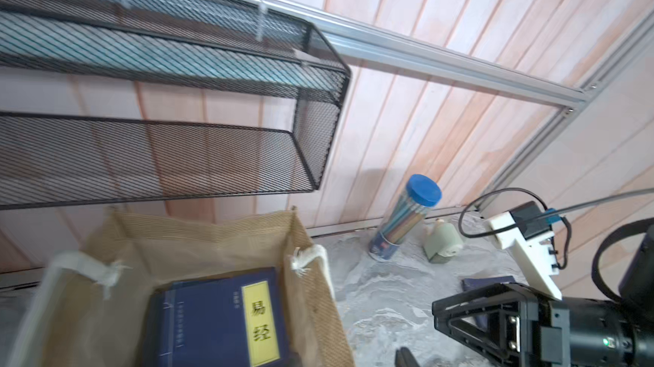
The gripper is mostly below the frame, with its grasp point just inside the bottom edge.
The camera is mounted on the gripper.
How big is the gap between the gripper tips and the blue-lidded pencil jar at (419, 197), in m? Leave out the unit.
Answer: 0.376
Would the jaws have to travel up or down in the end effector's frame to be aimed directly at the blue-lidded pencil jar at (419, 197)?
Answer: down
